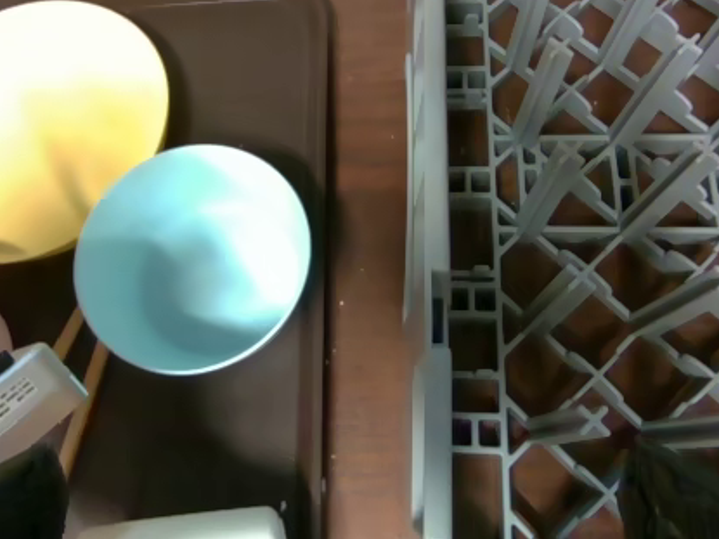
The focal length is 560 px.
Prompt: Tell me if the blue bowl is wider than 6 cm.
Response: yes

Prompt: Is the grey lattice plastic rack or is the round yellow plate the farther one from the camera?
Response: round yellow plate

